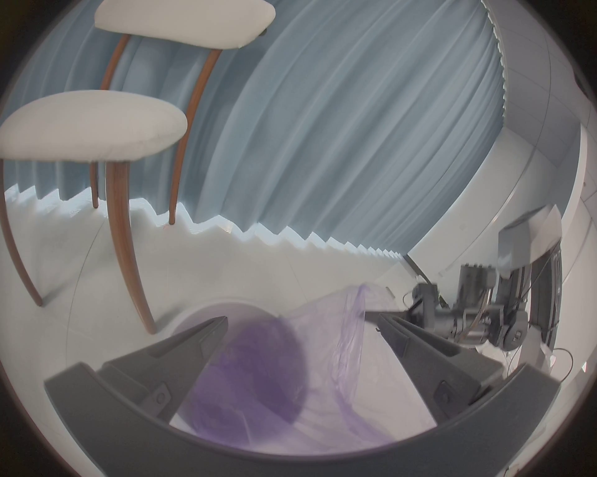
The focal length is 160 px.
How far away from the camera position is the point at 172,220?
1.769 ft

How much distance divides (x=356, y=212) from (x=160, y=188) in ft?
3.46

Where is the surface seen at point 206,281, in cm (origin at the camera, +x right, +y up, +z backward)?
(-30.2, -13.9, -48.0)

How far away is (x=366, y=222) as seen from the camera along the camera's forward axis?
1162 millimetres

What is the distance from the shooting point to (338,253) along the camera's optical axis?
113.1 cm

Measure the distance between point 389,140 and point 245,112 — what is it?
30.16 inches

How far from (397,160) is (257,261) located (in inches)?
36.31

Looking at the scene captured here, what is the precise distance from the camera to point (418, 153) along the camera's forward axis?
2.728ft

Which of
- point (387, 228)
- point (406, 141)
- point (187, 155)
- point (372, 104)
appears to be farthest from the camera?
point (387, 228)

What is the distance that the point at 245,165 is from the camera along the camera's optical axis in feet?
1.91

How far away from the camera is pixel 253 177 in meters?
0.60

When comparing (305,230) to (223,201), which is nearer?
(223,201)

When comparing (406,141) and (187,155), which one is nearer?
(187,155)

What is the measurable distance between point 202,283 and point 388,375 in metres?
0.87

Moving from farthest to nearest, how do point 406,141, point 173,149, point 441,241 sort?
point 441,241, point 406,141, point 173,149

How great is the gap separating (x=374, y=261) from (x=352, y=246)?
270mm

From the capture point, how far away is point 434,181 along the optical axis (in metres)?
1.15

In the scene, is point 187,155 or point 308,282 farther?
point 308,282

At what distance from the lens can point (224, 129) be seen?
404 mm

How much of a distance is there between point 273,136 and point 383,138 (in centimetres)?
51.3

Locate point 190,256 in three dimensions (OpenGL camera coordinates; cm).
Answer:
(-38.2, -6.1, -50.8)

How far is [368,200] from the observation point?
0.99 m

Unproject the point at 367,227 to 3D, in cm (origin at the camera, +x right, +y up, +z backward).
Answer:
(54.7, 9.4, -121.1)
